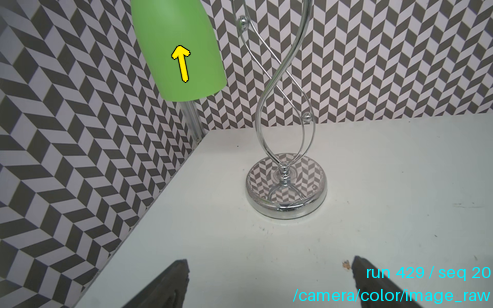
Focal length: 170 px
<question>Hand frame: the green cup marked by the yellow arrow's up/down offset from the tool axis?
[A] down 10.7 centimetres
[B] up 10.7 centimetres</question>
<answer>[B] up 10.7 centimetres</answer>
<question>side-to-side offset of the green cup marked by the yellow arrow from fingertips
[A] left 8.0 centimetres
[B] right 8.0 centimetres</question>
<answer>[A] left 8.0 centimetres</answer>
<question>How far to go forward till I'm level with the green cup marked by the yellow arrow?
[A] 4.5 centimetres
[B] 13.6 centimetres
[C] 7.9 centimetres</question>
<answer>[B] 13.6 centimetres</answer>
